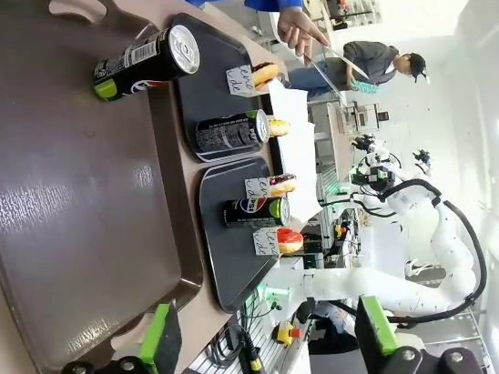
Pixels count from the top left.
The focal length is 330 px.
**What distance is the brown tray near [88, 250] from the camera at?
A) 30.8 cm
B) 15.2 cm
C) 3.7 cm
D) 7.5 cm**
A

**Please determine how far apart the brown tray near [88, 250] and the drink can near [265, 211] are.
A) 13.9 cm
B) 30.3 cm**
B

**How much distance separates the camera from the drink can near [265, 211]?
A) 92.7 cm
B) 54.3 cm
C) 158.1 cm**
B

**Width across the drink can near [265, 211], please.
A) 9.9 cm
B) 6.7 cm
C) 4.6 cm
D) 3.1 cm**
C

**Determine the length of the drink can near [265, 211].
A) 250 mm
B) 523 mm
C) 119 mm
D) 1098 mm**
C

